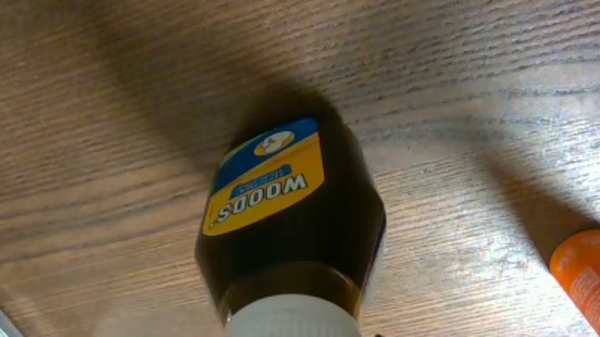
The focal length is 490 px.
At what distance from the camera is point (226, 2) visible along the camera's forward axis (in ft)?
0.511

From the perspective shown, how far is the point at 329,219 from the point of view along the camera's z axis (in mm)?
110

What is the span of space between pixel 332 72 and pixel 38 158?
0.115m

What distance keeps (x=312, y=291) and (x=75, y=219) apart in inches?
5.29

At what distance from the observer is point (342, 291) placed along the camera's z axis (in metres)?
0.096

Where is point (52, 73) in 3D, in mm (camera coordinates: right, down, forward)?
(-87, -33, 162)

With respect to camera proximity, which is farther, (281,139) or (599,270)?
(599,270)

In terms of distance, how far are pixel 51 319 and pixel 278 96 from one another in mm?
150

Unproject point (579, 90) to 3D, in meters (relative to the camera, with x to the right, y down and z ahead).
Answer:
(0.093, -0.026, 0.174)

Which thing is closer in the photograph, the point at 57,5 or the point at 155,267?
the point at 57,5

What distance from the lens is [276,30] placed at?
0.526ft

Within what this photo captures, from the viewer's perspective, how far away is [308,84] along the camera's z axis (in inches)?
6.63

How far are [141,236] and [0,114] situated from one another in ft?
0.230

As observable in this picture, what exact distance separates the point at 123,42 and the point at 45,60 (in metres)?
0.029

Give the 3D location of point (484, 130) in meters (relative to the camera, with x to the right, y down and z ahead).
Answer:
(0.064, -0.013, 0.179)

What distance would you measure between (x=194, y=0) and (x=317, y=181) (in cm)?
7.6

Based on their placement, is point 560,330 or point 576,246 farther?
point 560,330

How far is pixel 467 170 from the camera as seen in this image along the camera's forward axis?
185 millimetres

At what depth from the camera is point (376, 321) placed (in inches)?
8.50

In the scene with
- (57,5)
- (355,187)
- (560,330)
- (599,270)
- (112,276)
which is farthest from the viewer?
(560,330)

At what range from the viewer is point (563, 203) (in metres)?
0.193

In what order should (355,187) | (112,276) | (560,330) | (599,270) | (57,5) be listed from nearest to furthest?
(355,187) → (57,5) → (599,270) → (112,276) → (560,330)

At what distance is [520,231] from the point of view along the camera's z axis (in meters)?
0.198
